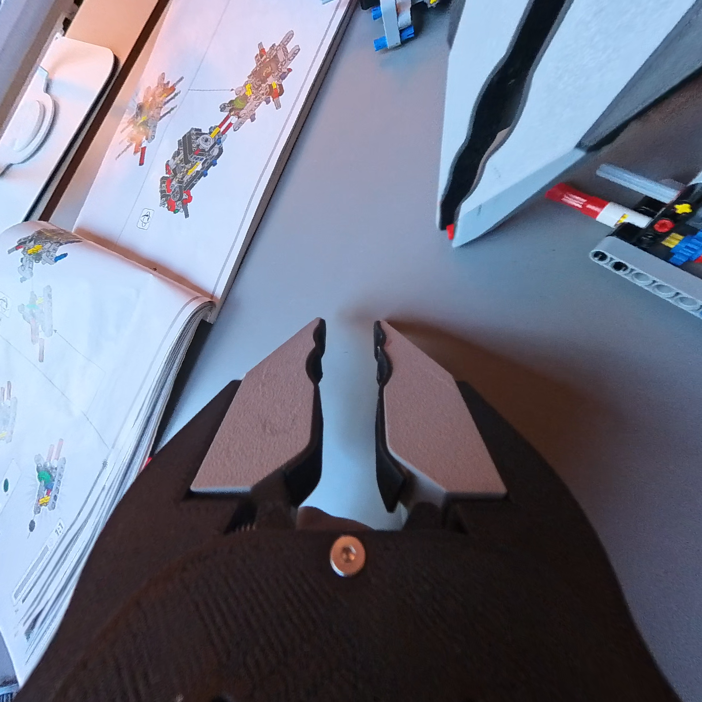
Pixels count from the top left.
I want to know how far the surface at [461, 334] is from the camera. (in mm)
approximately 140 mm

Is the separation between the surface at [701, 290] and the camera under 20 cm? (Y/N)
Y

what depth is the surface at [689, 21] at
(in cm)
approximately 6.0 cm

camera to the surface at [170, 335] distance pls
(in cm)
approximately 17.9 cm

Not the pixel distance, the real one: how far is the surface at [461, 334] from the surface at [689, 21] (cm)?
approximately 10.1 cm

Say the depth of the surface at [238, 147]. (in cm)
approximately 20.7 cm

